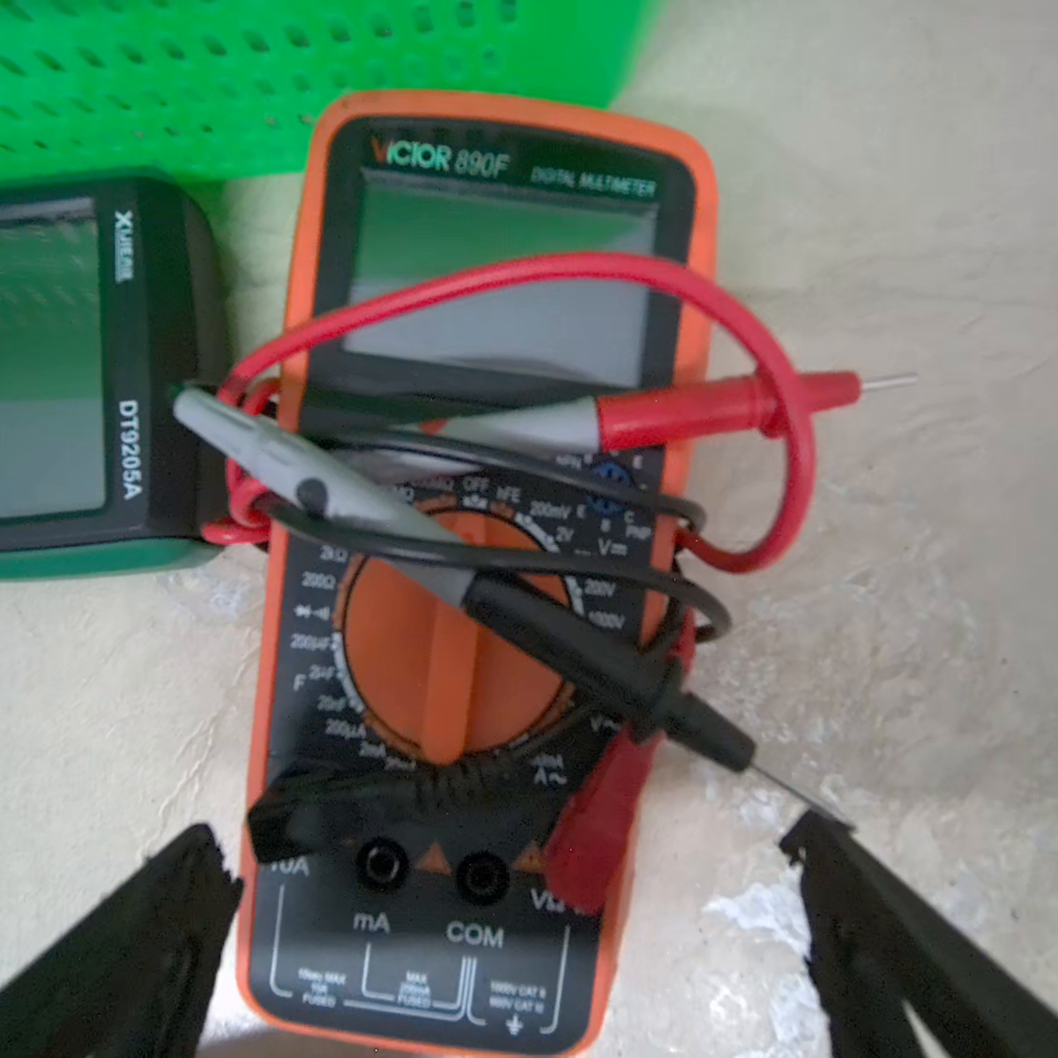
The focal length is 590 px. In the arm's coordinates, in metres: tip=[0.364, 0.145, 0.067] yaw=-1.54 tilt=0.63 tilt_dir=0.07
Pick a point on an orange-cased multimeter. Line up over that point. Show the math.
Orange-cased multimeter: at (411, 938)
Spot straight below the gripper: (514, 833)
Gap right in the picture ≈ -0.019 m
Gap up in the picture ≈ -0.018 m
Picture right, in the arm's axes = (cos(yaw), sin(yaw)) = (cos(-1.54), sin(-1.54)) = (0.031, -1.000)
Picture up, in the arm's axes = (-sin(yaw), cos(yaw)) = (1.000, 0.031)
Move = gap right × picture right + gap up × picture up = -0.019 × (0.031, -1.000) + (-0.018) × (1.000, 0.031) = (-0.019, 0.018) m
Goal = tip + move = (0.364, 0.145) + (-0.019, 0.018) = (0.345, 0.163) m
Length of the move = √((-0.019)² + 0.018²) = 0.026 m
Lined up already (within 0.02 m)? 0.026 ≥ 0.02, so no
